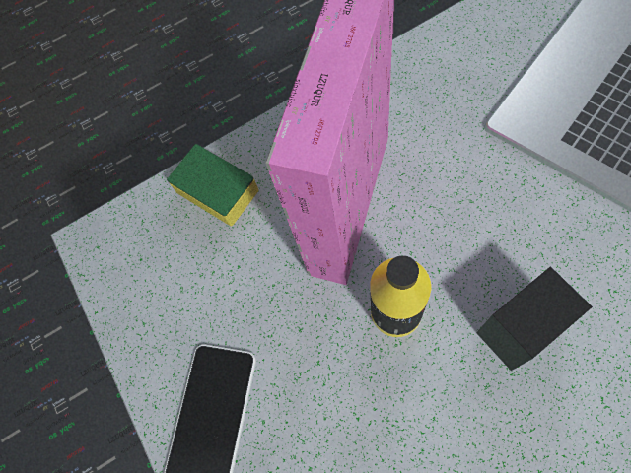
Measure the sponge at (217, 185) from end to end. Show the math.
Real size ≈ 10.7 cm
Opposite edges: (180, 163), (248, 205)
Size in pixels = √((248 - 180)² + (205 - 163)²) = 80 px
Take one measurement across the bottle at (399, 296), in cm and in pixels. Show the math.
Real size ≈ 5.8 cm
Opposite edges: (371, 296), (429, 296)
Size in pixels = 429 - 371 = 58 px
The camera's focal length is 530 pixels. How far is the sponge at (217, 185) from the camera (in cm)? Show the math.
Distance = focal length × real size / size in pixels = 530 × 10.7 / 80 = 70.9 cm
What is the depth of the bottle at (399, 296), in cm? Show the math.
Distance = focal length × real size / size in pixels = 530 × 5.8 / 58 = 53.0 cm
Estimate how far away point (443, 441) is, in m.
0.598
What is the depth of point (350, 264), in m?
0.665
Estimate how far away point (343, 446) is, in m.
0.607
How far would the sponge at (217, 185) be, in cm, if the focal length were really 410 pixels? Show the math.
Distance = focal length × real size / size in pixels = 410 × 10.7 / 80 = 54.8 cm
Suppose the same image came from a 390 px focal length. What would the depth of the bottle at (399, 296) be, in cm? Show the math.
Distance = focal length × real size / size in pixels = 390 × 5.8 / 58 = 39.0 cm
